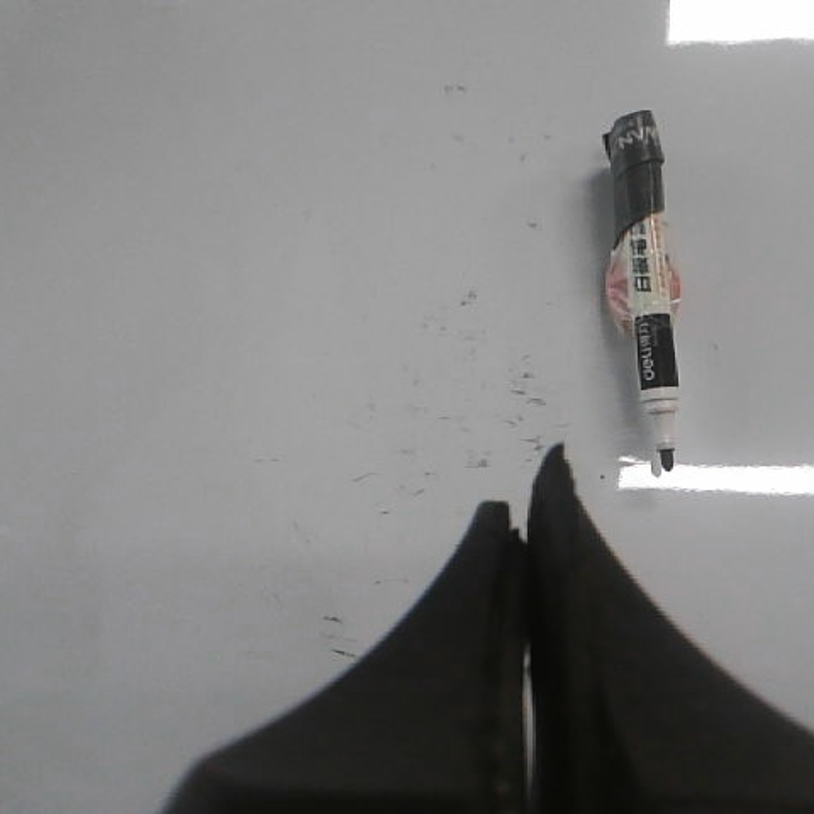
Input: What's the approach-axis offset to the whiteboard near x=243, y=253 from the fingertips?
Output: Roughly 0.249 metres.
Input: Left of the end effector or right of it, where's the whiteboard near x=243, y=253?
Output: Left.
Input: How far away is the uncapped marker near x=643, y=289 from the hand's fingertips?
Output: Roughly 0.213 metres.
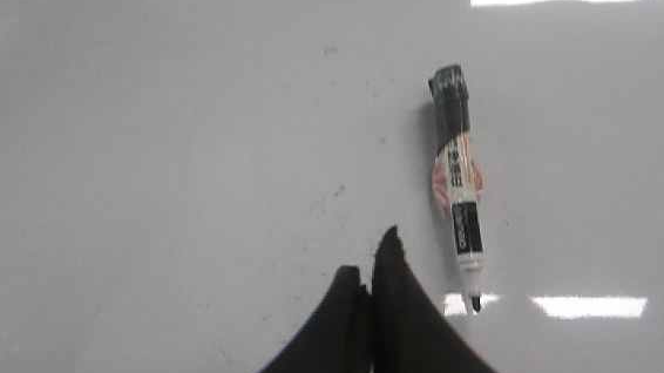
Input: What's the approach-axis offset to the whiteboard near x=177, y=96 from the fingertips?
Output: Roughly 0.273 metres.
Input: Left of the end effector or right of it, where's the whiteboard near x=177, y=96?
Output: Left.
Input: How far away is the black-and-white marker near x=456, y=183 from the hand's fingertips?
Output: Roughly 0.217 metres.
